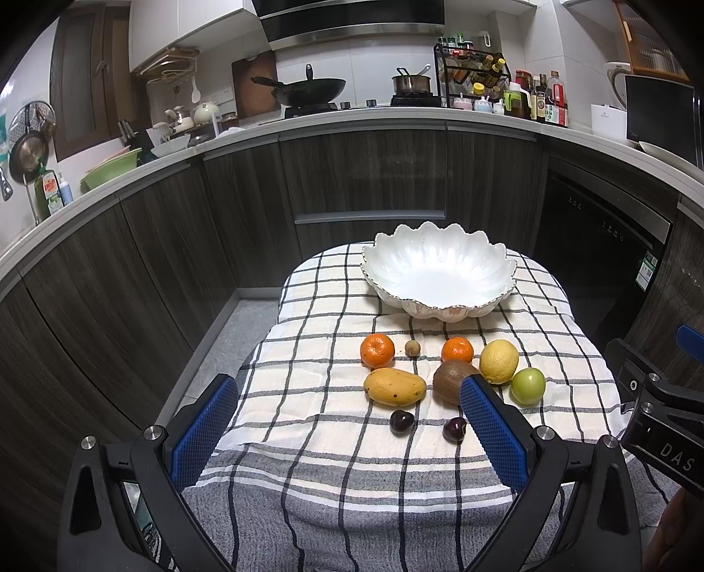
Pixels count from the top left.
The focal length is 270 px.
Which is the far one, pixel (210, 94) or pixel (581, 332)? -> pixel (210, 94)
Estimate the distance between the camera and pixel (305, 409). [mm] A rough figure will do. -> 322mm
Say which is more distant from the camera: pixel (331, 341) or pixel (420, 175). -> pixel (420, 175)
